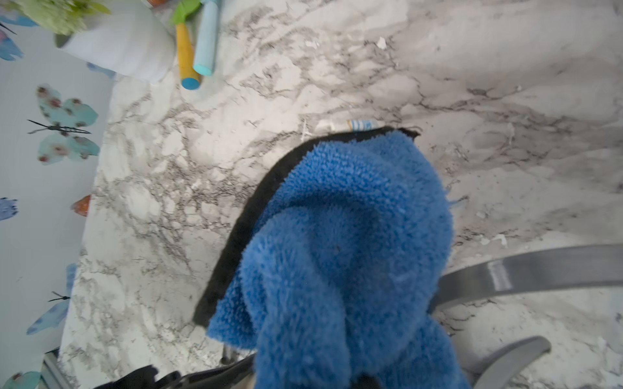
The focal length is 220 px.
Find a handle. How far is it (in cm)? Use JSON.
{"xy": [189, 76], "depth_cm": 32.3}
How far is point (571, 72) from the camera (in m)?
0.153
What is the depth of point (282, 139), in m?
0.259
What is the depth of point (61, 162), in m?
0.471
